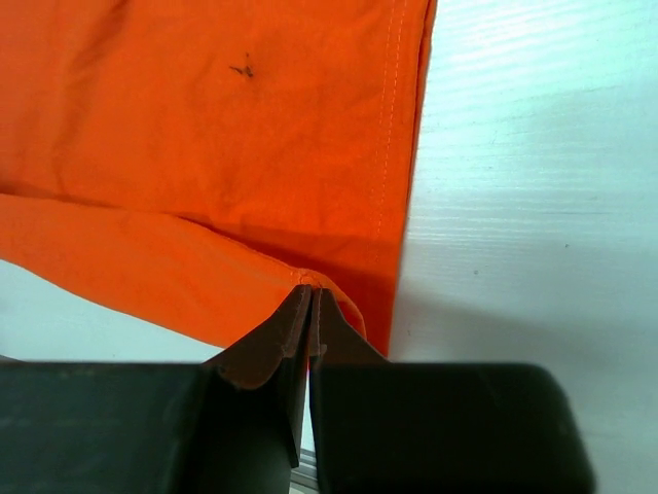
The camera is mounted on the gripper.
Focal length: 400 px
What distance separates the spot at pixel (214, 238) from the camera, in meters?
Looking through the camera, the spot at pixel (214, 238) is about 0.259 m away.

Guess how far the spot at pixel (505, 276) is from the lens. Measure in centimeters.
Looking through the camera, the spot at pixel (505, 276) is about 19.1 cm away.

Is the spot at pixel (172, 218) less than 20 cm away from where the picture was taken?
No

